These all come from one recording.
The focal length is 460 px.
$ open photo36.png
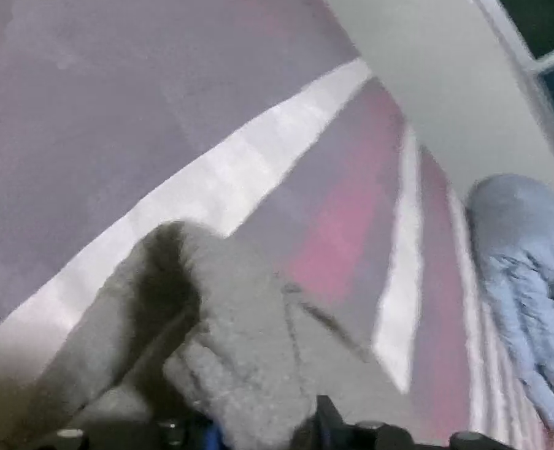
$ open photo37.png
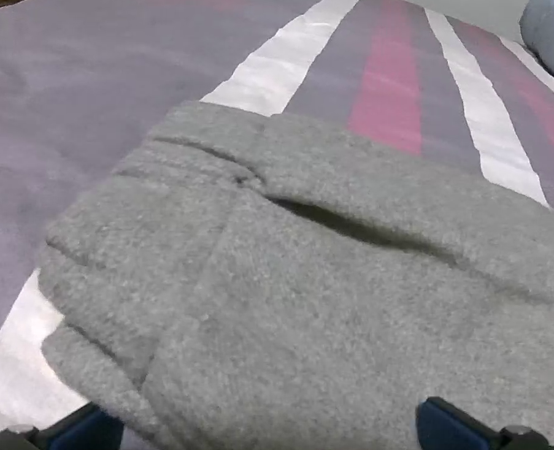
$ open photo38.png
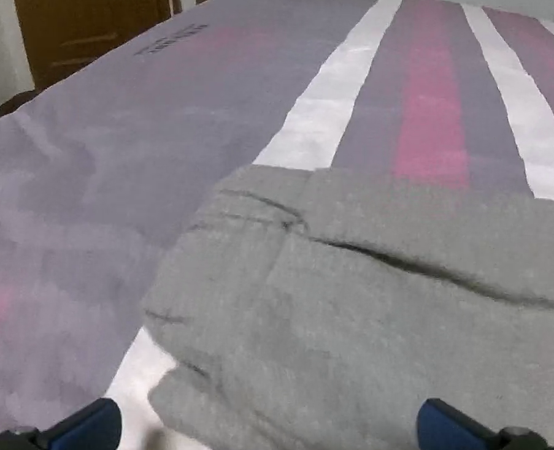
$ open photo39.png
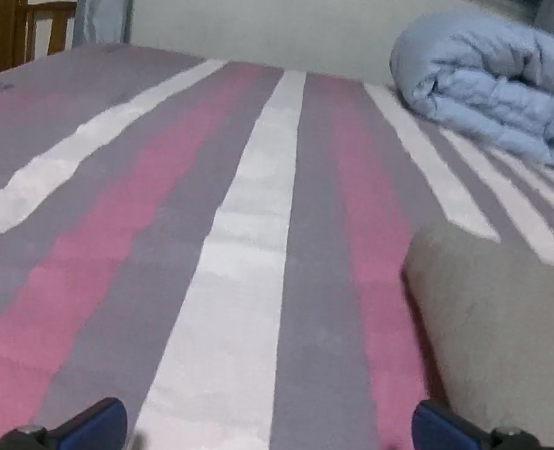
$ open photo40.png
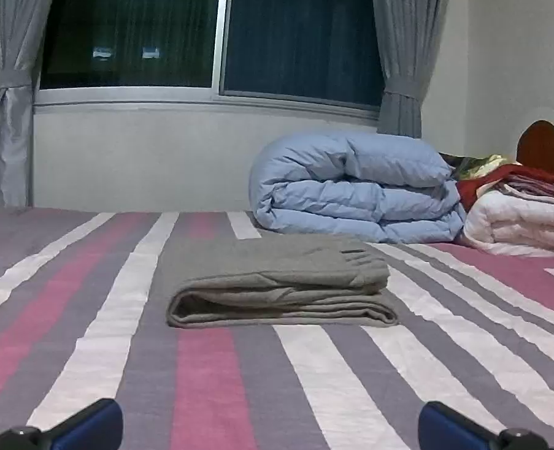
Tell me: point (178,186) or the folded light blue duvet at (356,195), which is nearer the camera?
the folded light blue duvet at (356,195)
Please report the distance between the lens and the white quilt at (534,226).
approximately 1142 millimeters
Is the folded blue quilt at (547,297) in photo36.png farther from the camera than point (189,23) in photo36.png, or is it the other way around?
the folded blue quilt at (547,297) in photo36.png
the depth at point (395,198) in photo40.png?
approximately 1138 millimeters
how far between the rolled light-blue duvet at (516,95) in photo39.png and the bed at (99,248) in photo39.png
approximately 830 millimeters
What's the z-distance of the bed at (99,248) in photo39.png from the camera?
approximately 288 millimeters
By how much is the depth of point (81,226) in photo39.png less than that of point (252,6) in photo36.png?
257 millimeters
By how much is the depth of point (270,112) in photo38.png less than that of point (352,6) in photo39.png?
1145 millimeters
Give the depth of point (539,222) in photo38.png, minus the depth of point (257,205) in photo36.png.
-80 millimeters
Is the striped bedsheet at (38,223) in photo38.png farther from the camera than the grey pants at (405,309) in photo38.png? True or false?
true
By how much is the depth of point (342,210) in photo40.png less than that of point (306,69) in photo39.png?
525 millimeters
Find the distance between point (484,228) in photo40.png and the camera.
approximately 1137 millimeters
